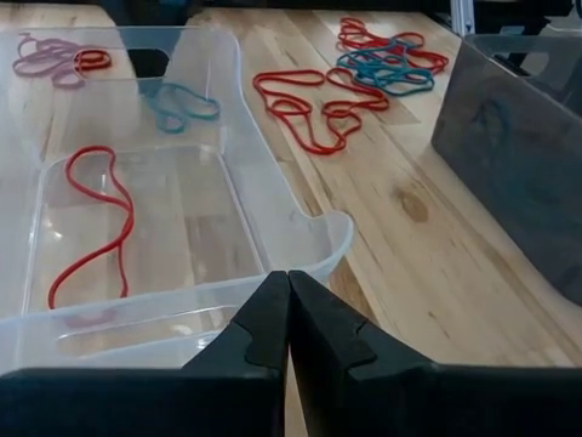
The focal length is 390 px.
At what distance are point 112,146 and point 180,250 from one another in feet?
0.368

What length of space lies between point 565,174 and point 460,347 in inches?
4.29

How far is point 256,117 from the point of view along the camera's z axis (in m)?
0.330

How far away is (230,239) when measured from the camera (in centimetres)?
22.6

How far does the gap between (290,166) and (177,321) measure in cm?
14.6

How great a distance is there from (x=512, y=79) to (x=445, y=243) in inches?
4.15

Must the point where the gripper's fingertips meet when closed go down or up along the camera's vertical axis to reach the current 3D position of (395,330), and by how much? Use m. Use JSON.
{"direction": "down", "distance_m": 0.036}

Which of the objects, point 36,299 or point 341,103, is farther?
point 341,103

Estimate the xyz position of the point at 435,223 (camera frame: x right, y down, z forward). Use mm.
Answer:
(93, 4, 265)

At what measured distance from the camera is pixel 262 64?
1.332ft

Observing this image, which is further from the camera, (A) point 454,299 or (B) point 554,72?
(B) point 554,72

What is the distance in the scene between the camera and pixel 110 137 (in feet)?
0.912

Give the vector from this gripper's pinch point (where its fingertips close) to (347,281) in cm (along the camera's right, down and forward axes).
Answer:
(3.0, 1.4, 10.9)

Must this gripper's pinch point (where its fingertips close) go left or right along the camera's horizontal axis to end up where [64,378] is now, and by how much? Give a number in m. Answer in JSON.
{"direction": "left", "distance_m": 0.020}

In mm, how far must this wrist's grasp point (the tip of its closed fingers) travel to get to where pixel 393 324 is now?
112

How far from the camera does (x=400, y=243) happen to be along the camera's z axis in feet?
0.808

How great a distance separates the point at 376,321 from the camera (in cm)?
20.3

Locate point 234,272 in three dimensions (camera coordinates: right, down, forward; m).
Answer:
(-0.031, 0.029, 0.210)

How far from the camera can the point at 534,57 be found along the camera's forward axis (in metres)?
0.323

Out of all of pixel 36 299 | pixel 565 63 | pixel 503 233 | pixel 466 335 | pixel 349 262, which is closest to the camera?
pixel 36 299

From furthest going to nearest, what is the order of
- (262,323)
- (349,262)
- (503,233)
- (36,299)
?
(503,233), (349,262), (36,299), (262,323)

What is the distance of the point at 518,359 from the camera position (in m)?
0.200

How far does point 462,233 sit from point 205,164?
17.6cm

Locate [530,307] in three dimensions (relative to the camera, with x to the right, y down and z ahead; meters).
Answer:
(0.130, 0.049, 0.226)

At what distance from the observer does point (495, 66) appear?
259mm

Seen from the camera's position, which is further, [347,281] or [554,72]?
[554,72]

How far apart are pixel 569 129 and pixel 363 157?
12.8 cm
